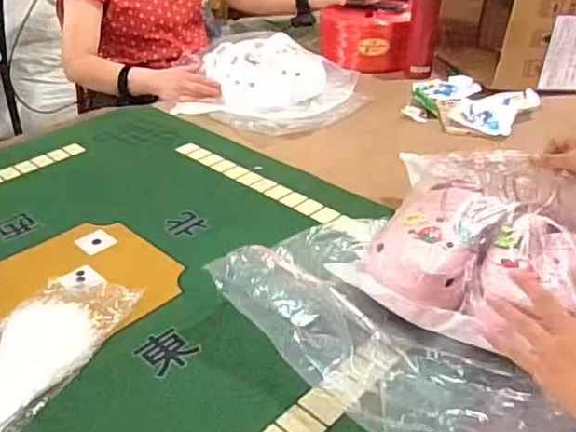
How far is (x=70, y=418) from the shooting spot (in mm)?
541

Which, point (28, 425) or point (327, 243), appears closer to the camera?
point (28, 425)

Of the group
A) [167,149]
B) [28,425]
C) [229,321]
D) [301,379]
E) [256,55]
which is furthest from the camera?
[256,55]

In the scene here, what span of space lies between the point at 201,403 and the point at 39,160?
0.61 metres

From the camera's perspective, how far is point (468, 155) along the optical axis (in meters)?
0.86

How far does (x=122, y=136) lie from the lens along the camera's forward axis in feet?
3.44

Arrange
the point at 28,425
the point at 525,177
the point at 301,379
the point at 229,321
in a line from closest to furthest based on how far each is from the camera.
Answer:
the point at 28,425, the point at 301,379, the point at 229,321, the point at 525,177

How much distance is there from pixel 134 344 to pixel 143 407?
0.08 meters

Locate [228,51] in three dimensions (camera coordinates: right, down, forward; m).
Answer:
(-0.130, -0.359, 1.243)

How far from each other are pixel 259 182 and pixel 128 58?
0.69 meters

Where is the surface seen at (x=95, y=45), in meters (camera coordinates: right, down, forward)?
(-0.477, -0.423, 1.381)

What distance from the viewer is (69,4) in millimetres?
1333

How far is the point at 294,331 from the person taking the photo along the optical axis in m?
0.59

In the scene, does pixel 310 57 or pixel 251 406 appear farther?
pixel 310 57

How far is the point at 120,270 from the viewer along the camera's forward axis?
2.399ft

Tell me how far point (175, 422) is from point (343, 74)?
3.053 ft

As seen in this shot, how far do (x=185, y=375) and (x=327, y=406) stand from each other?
5.69 inches

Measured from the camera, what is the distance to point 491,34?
155.4cm

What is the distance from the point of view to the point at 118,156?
99.2 cm

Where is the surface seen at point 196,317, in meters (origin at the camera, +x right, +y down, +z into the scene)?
(-0.106, 0.115, 0.663)

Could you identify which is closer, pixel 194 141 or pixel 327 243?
pixel 327 243

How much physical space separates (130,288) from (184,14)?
3.248 ft

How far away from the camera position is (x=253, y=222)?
32.61 inches
